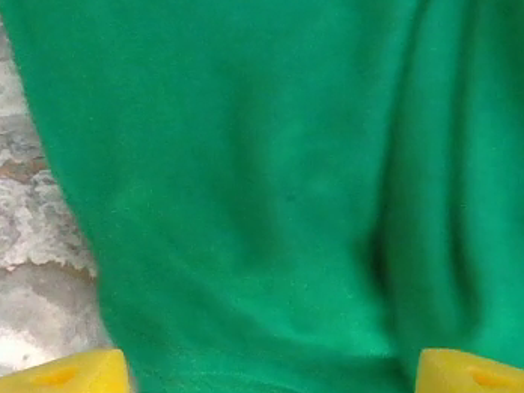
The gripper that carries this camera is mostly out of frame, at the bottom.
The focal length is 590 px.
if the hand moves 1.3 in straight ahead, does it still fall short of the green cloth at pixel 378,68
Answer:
yes
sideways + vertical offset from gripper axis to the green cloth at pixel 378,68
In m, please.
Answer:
right 0.026 m, then up 0.029 m
